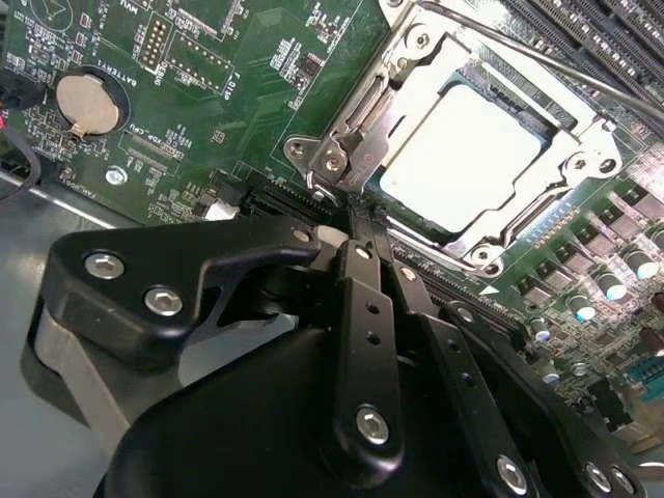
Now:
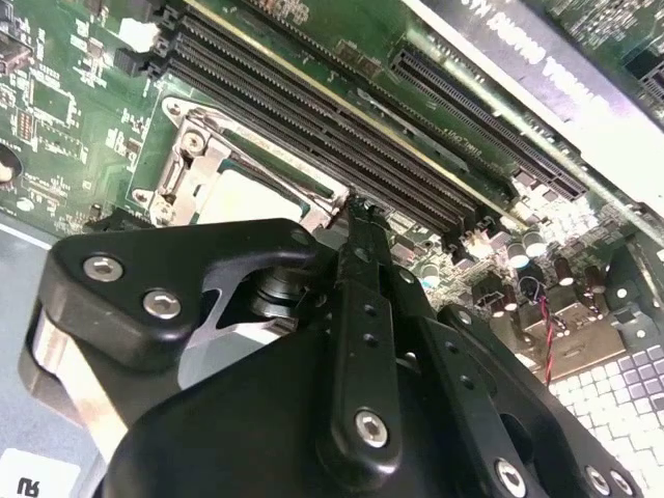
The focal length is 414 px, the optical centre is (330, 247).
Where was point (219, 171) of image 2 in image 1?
[441, 91]
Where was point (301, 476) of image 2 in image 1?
on the gripper
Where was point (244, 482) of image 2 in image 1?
on the gripper
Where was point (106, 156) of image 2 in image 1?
[263, 85]
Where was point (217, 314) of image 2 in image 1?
on the gripper
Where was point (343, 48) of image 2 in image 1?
out of view
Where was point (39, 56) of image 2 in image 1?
out of view
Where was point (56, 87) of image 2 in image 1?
out of view
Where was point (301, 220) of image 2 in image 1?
[534, 165]
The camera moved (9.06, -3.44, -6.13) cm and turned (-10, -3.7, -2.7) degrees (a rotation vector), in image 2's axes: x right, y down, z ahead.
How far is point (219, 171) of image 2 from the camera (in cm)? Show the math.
In image 1: (441, 91)
Lens distortion: small
Without the rotation = (441, 91) rotated by (10, 3.7, 2.7) degrees = (491, 4)
Shift in x = 491 - 219 = 272 px
Pixels from centre = 491 - 330 = 161 px
Depth = (focal length * move right - pixels from centre * move ahead) / shift = (414 * 9.06 - 161 * (-6.13)) / 272 = (3750.84 - (-986.93)) / 272 = 4737.77 / 272 = 17.4 cm
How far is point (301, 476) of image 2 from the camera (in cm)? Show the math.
In image 1: it moves with the camera, so can't triangulate
Depth ~ 5.8 cm
